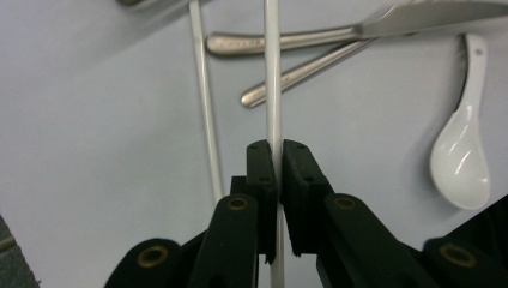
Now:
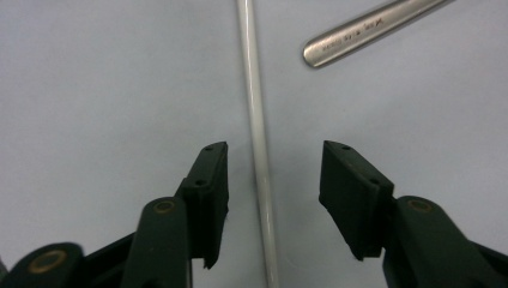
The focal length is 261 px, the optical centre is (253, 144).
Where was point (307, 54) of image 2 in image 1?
[244, 99]
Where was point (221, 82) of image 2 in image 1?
[187, 119]
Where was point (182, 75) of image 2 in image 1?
[161, 115]
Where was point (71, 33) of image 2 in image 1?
[88, 90]
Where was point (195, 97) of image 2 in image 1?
[170, 129]
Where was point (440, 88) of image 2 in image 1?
[333, 118]
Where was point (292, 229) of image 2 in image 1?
hidden
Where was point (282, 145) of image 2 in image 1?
[229, 160]
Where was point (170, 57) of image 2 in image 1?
[153, 103]
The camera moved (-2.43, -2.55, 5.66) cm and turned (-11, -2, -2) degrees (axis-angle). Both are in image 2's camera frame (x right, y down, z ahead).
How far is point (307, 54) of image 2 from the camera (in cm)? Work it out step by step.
In image 1: (244, 99)
Lens distortion: small
Without the rotation = (244, 99) rotated by (11, 2, 2) degrees = (255, 45)
Parallax in x = 255 - 307 = -52 px
Pixels from centre = 255 - 253 = 2 px
Depth = (focal length * move right - pixels from centre * move ahead) / parallax = (261 * (-2.43) - 2 * 5.66) / (-52) = (-634.23 - 11.32) / (-52) = -645.55 / (-52) = 12.4 cm
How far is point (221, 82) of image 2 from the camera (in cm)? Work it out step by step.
In image 1: (187, 119)
Lens distortion: small
Without the rotation = (187, 119) rotated by (11, 2, 2) degrees = (196, 65)
Parallax in x = 196 - 221 = -25 px
Pixels from centre = 196 - 253 = -57 px
Depth = (focal length * move right - pixels from centre * move ahead) / parallax = (261 * (-2.43) - (-57) * 5.66) / (-25) = (-634.23 - (-322.62)) / (-25) = -311.61 / (-25) = 12.5 cm
